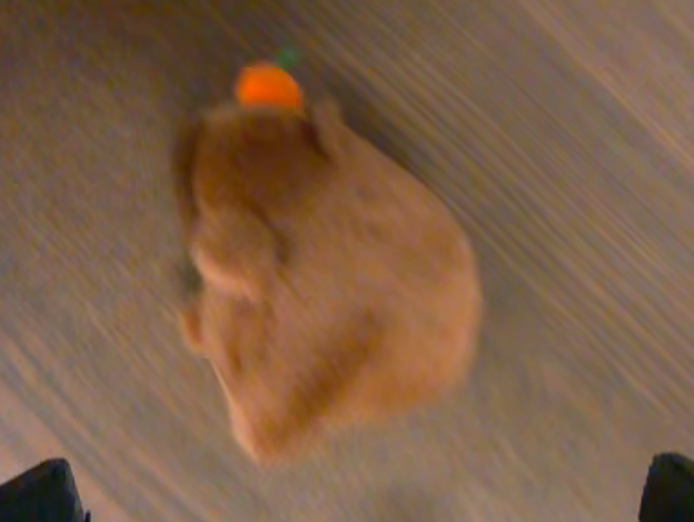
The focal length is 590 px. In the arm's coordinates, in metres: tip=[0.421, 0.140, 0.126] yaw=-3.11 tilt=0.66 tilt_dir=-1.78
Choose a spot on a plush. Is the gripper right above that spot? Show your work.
Plush: at (333, 311)
Going straight down, the gripper lands at: (302, 429)
Gap right in the image ≈ 0.002 m
Gap up in the image ≈ 0.036 m
Image right, in the arm's axes = (cos(yaw), sin(yaw)) = (cos(-3.11), sin(-3.11)) = (-1.000, -0.032)
Image up, in the arm's axes = (-sin(yaw), cos(yaw)) = (0.032, -1.000)
Move = gap right · image right + gap up · image up = 0.002 · (-1.000, -0.032) + 0.036 · (0.032, -1.000) = (-0.001, -0.036) m
New position = tip + move = (0.421, 0.140) + (-0.001, -0.036) = (0.420, 0.104) m
Length of the move = √((-0.001)² + (-0.036)²) = 0.036 m
Lined up (within 0.02 m)? 0.036 ≥ 0.02, so no
